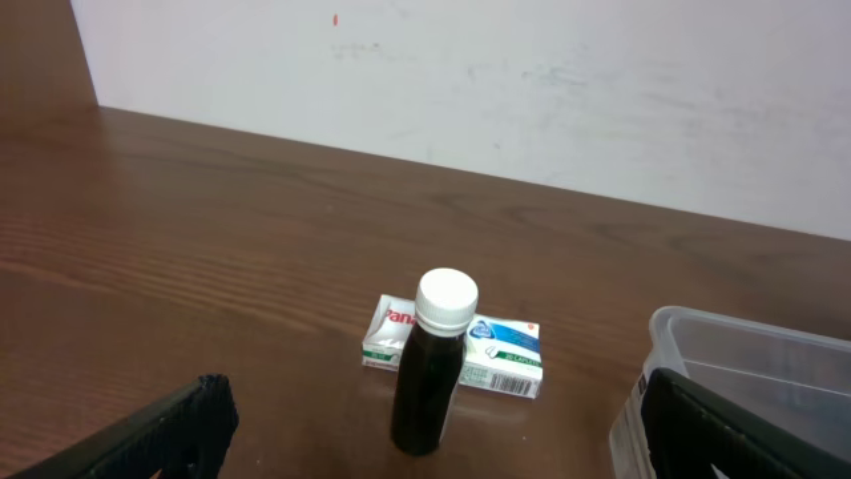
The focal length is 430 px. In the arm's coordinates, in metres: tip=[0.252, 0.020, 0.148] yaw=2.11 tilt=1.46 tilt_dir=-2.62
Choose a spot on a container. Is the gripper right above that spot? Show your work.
Container: pixel (773, 367)
Where the gripper would land: below the picture
Error right in the picture ≈ 0.212 m
Error up in the picture ≈ 0.103 m
Picture right, in the arm's axes = (cos(yaw), sin(yaw)) = (cos(2.11), sin(2.11)) = (-0.513, 0.858)
Picture up, in the arm's axes = (-sin(yaw), cos(yaw)) = (-0.858, -0.513)
Move = error right × picture right + error up × picture up = 0.212 × (-0.513, 0.858) + 0.103 × (-0.858, -0.513) = (-0.197, 0.129) m
Target = tip + move = (0.252, 0.020) + (-0.197, 0.129) = (0.055, 0.149) m
Distance to move = √((-0.197)² + 0.129²) = 0.235 m
Lined up (within 0.02 m)? 0.235 ≥ 0.02, so no
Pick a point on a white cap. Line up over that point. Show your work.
White cap: pixel (447, 293)
Where the gripper would land: below the picture
Error right in the picture ≈ 0.019 m
Error up in the picture ≈ 0.100 m
Picture right, in the arm's axes = (cos(yaw), sin(yaw)) = (cos(2.11), sin(2.11)) = (-0.513, 0.858)
Picture up, in the arm's axes = (-sin(yaw), cos(yaw)) = (-0.858, -0.513)
Move = error right × picture right + error up × picture up = 0.019 × (-0.513, 0.858) + 0.100 × (-0.858, -0.513) = (-0.096, -0.035) m
Target = tip + move = (0.252, 0.020) + (-0.096, -0.035) = (0.156, -0.015) m
Distance to move = √((-0.096)² + (-0.035)²) = 0.102 m
Lined up already (within 0.02 m)? 0.102 ≥ 0.02, so no
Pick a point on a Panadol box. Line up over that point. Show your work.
Panadol box: pixel (503, 366)
Where the gripper would land: below the picture
Error right in the picture ≈ 0.073 m
Error up in the picture ≈ 0.131 m
Picture right, in the arm's axes = (cos(yaw), sin(yaw)) = (cos(2.11), sin(2.11)) = (-0.513, 0.858)
Picture up, in the arm's axes = (-sin(yaw), cos(yaw)) = (-0.858, -0.513)
Move = error right × picture right + error up × picture up = 0.073 × (-0.513, 0.858) + 0.131 × (-0.858, -0.513) = (-0.150, -0.005) m
Target = tip + move = (0.252, 0.020) + (-0.150, -0.005) = (0.102, 0.015) m
Distance to move = √((-0.150)² + (-0.005)²) = 0.150 m
Lined up already (within 0.02 m)? 0.150 ≥ 0.02, so no
